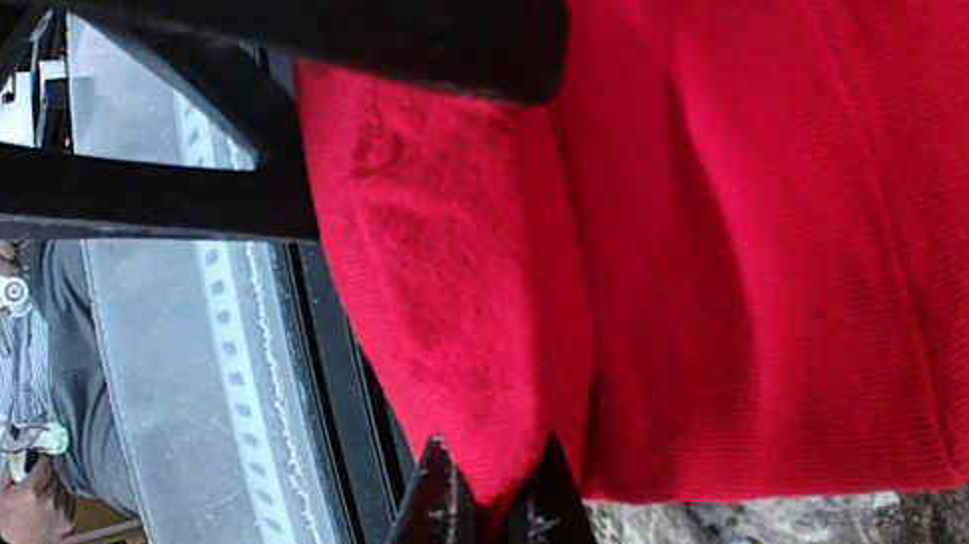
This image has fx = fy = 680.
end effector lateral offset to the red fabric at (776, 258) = 3cm right
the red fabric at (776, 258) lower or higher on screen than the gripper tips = higher
